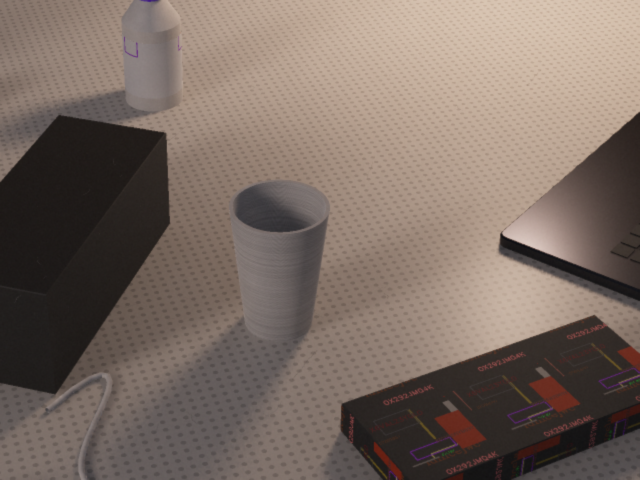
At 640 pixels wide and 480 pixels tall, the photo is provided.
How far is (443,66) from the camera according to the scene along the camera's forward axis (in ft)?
5.50

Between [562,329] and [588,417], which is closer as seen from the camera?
[588,417]

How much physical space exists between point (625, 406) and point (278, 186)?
328 mm

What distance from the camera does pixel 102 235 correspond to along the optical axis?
1.24 meters

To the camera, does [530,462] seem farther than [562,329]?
No

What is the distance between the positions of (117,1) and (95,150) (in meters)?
0.51

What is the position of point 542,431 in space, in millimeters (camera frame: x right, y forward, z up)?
(164, 1138, -141)

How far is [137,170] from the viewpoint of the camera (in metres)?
1.30

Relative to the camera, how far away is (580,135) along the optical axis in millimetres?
1558

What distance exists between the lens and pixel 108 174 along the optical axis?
50.88 inches

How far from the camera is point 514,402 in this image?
1165 mm

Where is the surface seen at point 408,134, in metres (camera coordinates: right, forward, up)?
(0.089, 1.552, 0.106)

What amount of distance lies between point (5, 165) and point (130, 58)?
0.17 meters

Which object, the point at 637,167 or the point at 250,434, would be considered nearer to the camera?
the point at 250,434

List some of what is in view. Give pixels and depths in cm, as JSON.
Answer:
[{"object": "cup", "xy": [279, 257], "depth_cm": 120.8}]

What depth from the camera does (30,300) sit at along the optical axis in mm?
1157

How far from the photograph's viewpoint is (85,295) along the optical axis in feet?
4.03

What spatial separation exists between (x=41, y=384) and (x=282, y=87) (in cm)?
53.7
